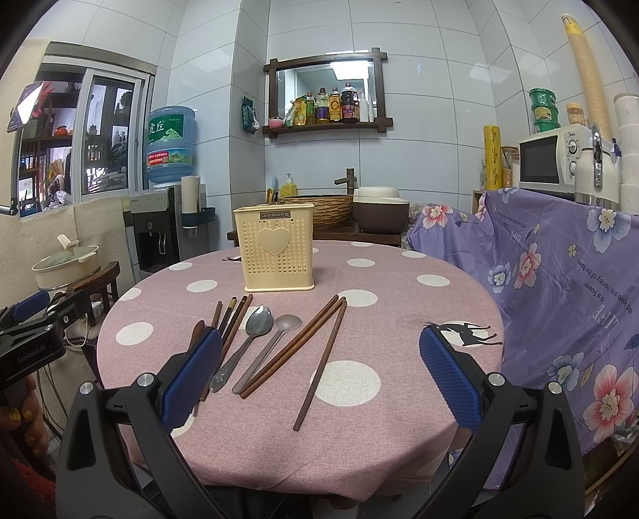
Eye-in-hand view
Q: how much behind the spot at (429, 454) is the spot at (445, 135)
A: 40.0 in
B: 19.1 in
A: A: 40.0 in
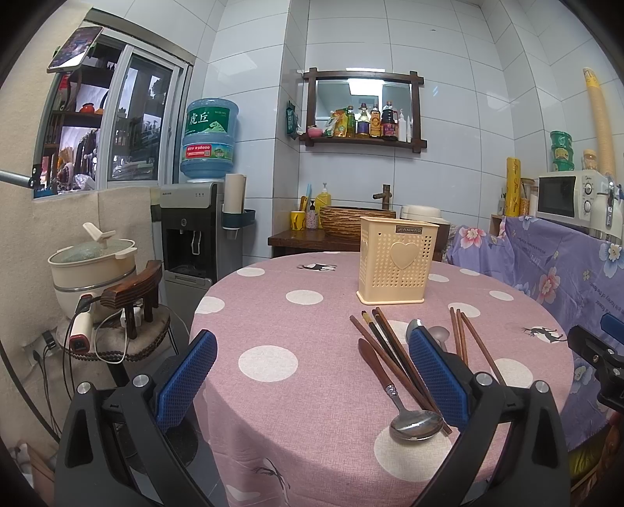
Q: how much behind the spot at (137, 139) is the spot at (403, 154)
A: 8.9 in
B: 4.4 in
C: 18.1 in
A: C: 18.1 in
